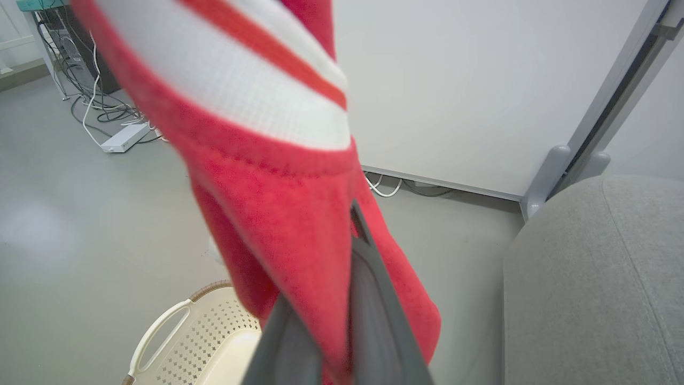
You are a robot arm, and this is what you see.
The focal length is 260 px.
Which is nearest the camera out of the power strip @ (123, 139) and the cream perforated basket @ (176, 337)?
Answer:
the cream perforated basket
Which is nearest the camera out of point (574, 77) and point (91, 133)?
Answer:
point (574, 77)
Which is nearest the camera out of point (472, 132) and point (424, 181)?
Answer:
point (472, 132)
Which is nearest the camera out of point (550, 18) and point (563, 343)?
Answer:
point (563, 343)
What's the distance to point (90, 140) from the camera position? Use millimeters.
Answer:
1079 millimeters
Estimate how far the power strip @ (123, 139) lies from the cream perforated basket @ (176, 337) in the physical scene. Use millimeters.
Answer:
1002 millimeters
